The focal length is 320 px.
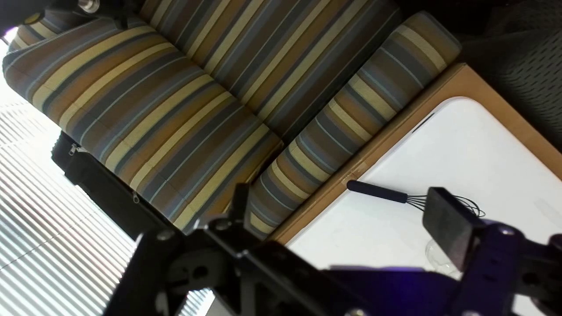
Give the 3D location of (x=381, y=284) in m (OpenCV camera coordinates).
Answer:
(0.028, 0.035, 0.091)

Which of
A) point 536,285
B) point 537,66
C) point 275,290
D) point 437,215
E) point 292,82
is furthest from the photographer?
point 292,82

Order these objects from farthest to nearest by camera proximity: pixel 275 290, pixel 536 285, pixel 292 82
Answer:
pixel 292 82 > pixel 536 285 > pixel 275 290

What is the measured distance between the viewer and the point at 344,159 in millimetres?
757

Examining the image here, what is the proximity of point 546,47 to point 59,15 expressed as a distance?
3.629 feet

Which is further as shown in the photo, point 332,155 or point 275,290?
point 332,155

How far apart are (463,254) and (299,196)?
68.7 cm

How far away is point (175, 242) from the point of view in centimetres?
10.3

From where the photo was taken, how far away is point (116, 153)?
776 millimetres

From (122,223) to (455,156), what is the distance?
1134 mm

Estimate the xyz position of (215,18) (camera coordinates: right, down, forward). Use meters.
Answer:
(-0.191, -0.411, 0.936)

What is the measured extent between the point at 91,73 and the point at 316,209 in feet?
2.10

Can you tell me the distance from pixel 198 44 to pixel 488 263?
1.00 m

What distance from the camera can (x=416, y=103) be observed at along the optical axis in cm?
68.1

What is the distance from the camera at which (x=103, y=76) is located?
2.606 ft

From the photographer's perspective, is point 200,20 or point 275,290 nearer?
point 275,290

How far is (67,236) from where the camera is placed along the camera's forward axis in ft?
3.61

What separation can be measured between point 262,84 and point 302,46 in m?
0.16

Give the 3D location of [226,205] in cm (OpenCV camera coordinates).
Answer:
(-13.5, 11.3, 79.7)

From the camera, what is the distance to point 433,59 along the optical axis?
65.8 cm

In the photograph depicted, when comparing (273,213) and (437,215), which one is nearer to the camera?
(437,215)

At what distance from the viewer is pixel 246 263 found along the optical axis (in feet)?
0.30

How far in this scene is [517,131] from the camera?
2.081 ft
